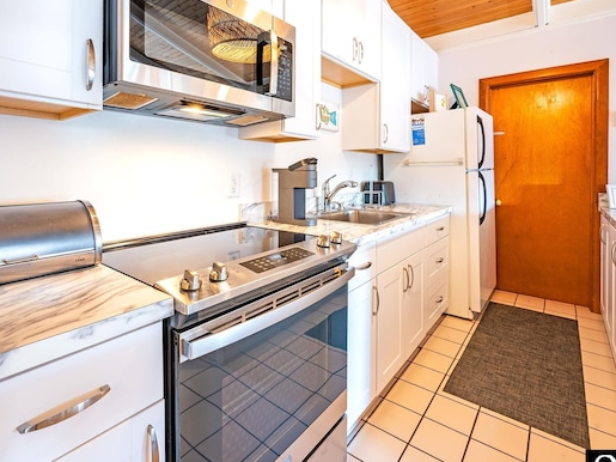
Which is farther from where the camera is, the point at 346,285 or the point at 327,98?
the point at 327,98

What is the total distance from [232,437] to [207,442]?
92 millimetres

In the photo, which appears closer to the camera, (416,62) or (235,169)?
(235,169)

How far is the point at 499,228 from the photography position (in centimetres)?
346

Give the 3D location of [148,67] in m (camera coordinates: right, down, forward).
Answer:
(-0.45, -0.46, 1.02)

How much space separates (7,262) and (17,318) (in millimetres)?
288

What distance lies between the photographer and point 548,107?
312cm

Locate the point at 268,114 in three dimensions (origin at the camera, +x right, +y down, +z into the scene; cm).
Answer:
(-16, -48, 148)

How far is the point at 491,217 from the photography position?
318 centimetres

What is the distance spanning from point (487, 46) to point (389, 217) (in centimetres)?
212

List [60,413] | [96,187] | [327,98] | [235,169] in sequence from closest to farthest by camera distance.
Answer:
[60,413], [96,187], [235,169], [327,98]

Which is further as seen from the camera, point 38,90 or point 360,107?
point 360,107

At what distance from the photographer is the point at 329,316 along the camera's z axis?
4.28 ft

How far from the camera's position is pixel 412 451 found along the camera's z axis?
154cm

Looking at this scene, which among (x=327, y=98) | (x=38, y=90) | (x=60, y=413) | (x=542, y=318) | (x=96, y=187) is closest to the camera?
(x=60, y=413)

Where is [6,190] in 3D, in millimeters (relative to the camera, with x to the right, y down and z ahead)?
(-895, -119, 1058)

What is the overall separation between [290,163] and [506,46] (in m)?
2.41

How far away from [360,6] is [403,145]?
1.03 metres

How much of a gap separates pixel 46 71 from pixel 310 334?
1.03 metres

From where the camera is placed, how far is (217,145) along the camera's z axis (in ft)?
5.54

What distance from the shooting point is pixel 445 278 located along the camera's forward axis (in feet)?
9.10

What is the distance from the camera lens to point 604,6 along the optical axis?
2.78m

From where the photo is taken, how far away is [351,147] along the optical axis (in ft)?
8.46
